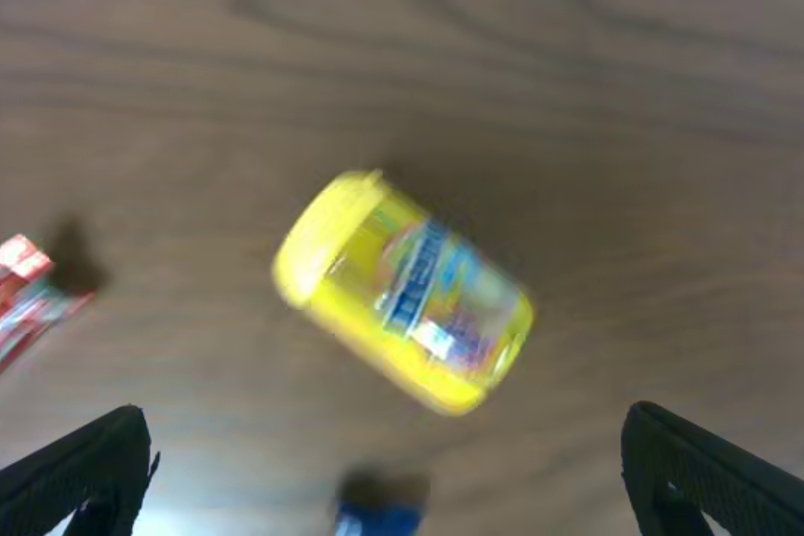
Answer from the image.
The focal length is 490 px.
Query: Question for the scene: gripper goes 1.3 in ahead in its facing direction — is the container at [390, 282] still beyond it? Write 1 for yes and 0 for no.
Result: 1
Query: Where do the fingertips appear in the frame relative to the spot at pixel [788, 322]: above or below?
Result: below
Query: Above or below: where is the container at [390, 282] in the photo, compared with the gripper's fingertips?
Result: above
